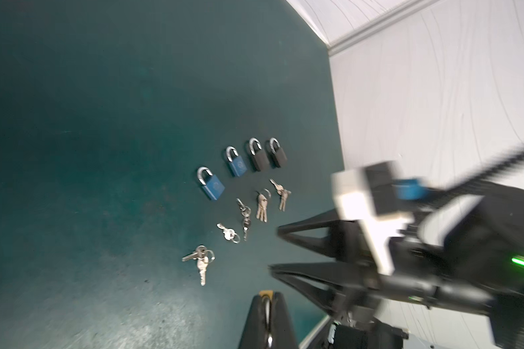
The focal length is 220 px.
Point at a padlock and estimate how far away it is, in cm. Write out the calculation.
Position in the image: (213, 188)
Edges: (199, 168), (219, 196)
Apparent size = sqrt((219 - 199)**2 + (196 - 168)**2) = 34 px
Physical size ~ 4.3 cm
Distance = focal length * physical size / apparent size = 220 * 4.3 / 34 = 27.8 cm
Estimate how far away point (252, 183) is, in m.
0.371
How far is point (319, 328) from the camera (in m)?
0.475
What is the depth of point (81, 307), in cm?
18.5
